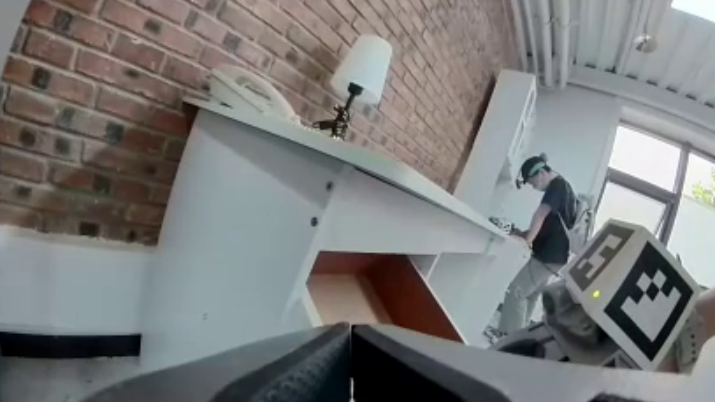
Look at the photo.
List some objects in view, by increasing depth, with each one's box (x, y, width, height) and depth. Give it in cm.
- white desk: [142, 98, 373, 272], 28.4 cm
- white telephone: [209, 65, 90, 58], 46.9 cm
- white table lamp: [314, 35, 78, 104], 69.1 cm
- white tall cabinet: [427, 70, 111, 274], 85.6 cm

